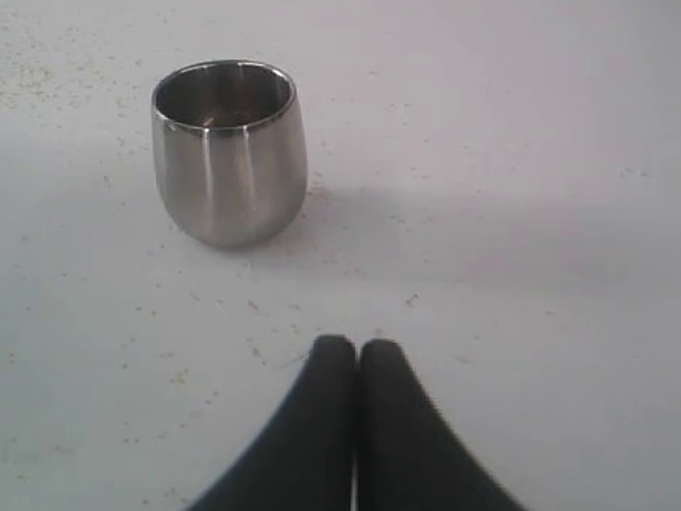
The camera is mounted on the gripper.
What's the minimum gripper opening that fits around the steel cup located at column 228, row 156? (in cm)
7.3 cm
